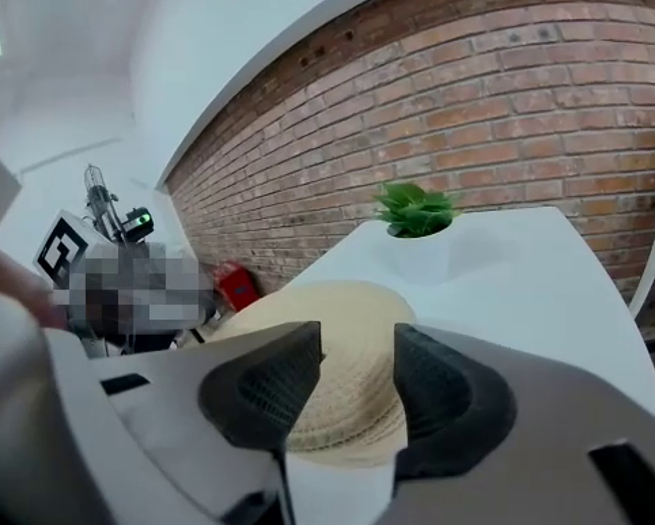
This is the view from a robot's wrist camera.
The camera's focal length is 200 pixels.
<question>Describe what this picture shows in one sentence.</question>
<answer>A gripper with two black fingers is held over a woven straw hat on a white table, with a small potted green plant near a brick wall and some equipment in the background on the left.</answer>
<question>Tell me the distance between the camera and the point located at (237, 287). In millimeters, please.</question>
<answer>1480 millimetres</answer>
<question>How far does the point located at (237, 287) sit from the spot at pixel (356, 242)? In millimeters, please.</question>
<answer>1183 millimetres</answer>
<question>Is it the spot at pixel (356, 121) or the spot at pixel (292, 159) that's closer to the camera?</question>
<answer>the spot at pixel (356, 121)</answer>
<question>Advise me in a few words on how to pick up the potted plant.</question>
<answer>Grip the pot gently, keeping it upright.</answer>
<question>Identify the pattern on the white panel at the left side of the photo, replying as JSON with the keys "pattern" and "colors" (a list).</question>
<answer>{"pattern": "blocky square marker, like a fiducial tag", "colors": ["black", "white"]}</answer>
